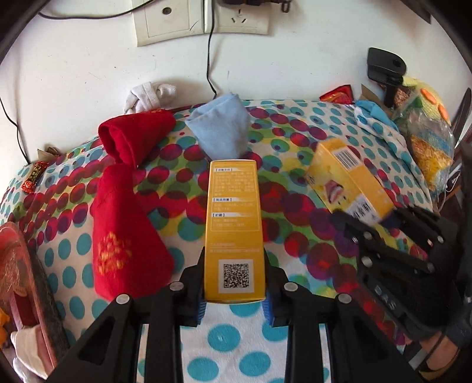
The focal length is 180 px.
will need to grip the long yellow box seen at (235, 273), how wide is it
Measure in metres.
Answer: Probably around 0.028 m.
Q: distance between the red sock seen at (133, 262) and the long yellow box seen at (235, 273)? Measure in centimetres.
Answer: Just about 6.3 cm.
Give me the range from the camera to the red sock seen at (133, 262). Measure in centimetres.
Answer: About 9.4 cm from the camera.
